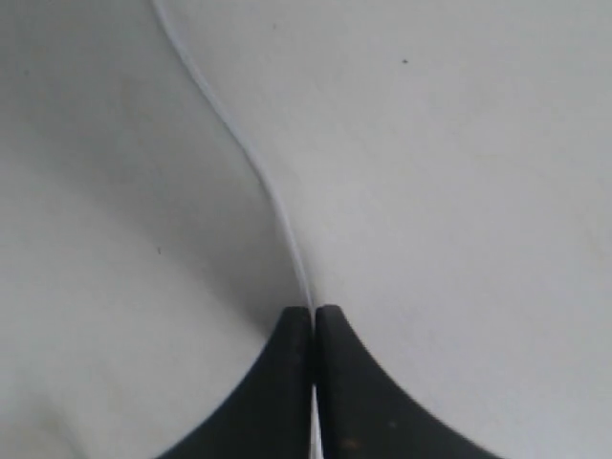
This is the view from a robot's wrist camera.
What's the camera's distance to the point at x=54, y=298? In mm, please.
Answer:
~132 millimetres
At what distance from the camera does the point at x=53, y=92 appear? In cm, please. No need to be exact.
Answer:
~13 centimetres
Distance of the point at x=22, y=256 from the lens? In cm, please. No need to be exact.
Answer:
~13 centimetres
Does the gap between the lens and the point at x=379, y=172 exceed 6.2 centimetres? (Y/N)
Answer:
Y
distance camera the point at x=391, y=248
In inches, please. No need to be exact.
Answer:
~5 inches
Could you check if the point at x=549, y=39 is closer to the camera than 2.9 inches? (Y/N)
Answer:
N
